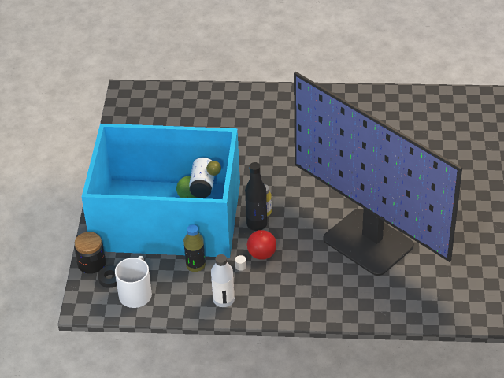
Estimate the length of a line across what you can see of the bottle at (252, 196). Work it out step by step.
Physical span ≈ 5.5 cm
Opposite edges: (246, 196), (265, 196)
Span in pixels = 265 - 246 = 19 px
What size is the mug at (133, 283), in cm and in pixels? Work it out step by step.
Physical span ≈ 13.5 cm
Opposite edges: (129, 258), (137, 307)
Span in pixels = √((137 - 129)² + (307 - 258)²) = 50 px
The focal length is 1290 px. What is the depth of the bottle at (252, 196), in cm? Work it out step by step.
Distance from the camera = focal length × physical span / span in pixels = 1290 × 5.5 / 19 = 373.4 cm
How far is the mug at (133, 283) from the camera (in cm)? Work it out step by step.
Distance from the camera = focal length × physical span / span in pixels = 1290 × 13.5 / 50 = 348.3 cm
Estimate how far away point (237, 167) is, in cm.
374.7
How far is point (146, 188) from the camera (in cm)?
384.3
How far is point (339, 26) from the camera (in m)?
5.425
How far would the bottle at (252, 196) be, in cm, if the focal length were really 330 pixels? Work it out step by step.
Distance from the camera = focal length × physical span / span in pixels = 330 × 5.5 / 19 = 95.5 cm
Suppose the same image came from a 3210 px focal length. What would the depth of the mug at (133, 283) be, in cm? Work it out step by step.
Distance from the camera = focal length × physical span / span in pixels = 3210 × 13.5 / 50 = 866.7 cm
